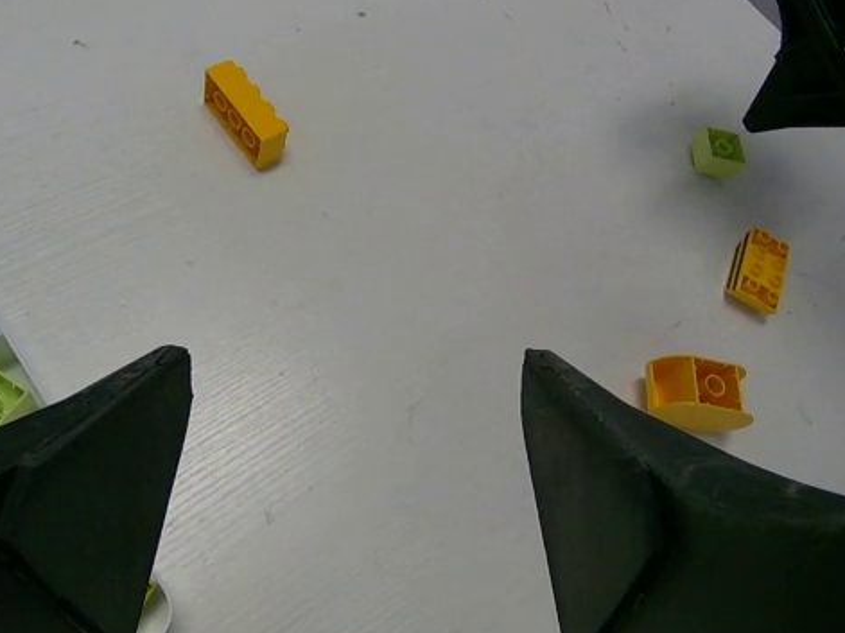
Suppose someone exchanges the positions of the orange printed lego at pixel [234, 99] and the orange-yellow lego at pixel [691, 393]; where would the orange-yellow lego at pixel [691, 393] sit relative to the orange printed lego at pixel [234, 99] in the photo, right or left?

left

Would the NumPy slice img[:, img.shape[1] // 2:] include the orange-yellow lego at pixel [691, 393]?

yes

